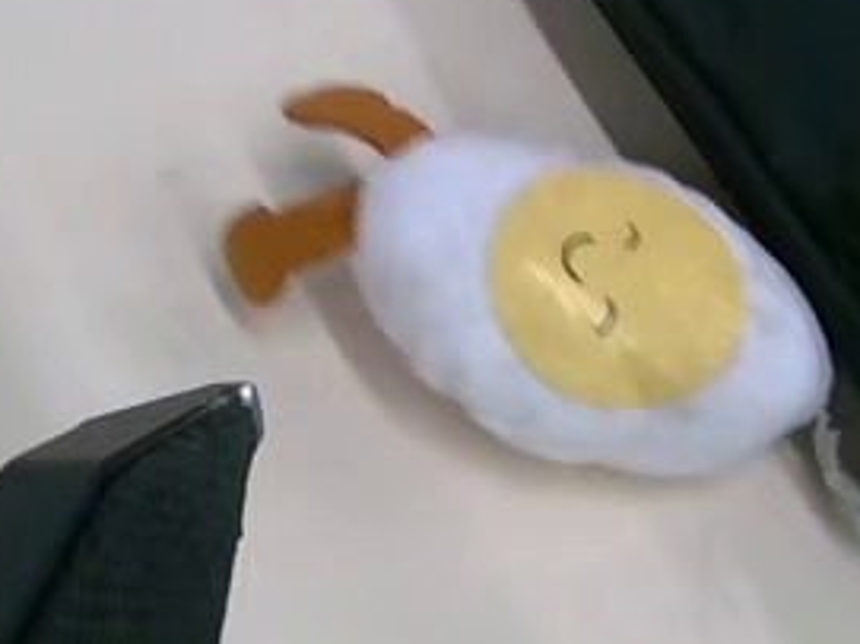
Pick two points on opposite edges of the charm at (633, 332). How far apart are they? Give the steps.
Physical size: about 10.4 cm
Endpoints: (333, 189), (815, 418)
Size in the image = sqrt((815 - 333)^2 + (418 - 189)^2) = 534 px
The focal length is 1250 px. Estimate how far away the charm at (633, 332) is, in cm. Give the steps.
Depth = focal length * physical size / size in the image = 1250 * 10.4 / 534 = 24.3 cm
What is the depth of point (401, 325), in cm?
23.1
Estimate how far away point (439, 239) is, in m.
0.228
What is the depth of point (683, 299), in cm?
22.9
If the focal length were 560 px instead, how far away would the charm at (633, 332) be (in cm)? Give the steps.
Depth = focal length * physical size / size in the image = 560 * 10.4 / 534 = 10.9 cm
